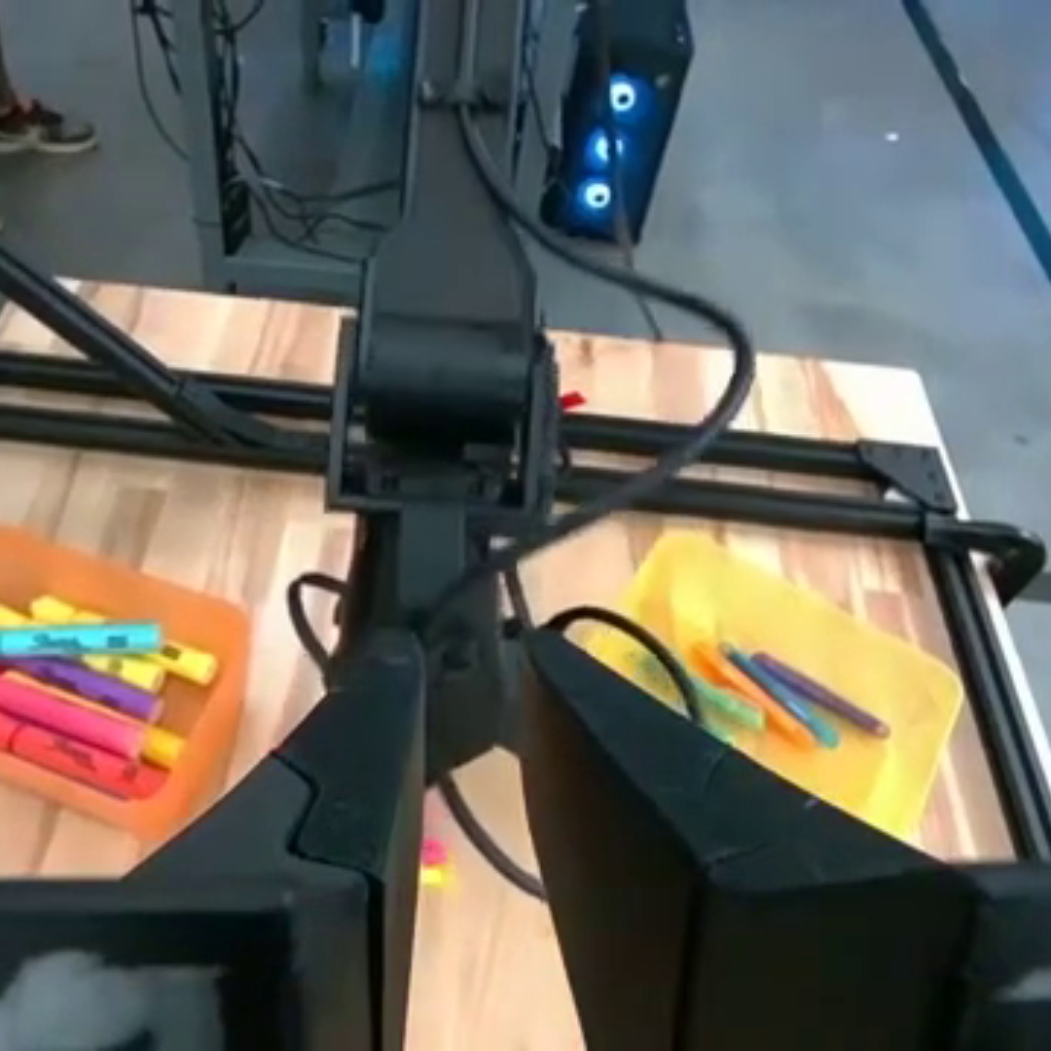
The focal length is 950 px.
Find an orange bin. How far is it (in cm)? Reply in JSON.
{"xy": [7, 567], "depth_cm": 58.4}
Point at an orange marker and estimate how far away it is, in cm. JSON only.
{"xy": [707, 658], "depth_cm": 60.4}
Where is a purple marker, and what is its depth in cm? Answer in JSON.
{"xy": [59, 672], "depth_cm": 54.8}
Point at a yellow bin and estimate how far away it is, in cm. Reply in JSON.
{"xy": [707, 597], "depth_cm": 63.3}
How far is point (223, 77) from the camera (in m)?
1.574
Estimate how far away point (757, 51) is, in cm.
304.8
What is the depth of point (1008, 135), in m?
2.793
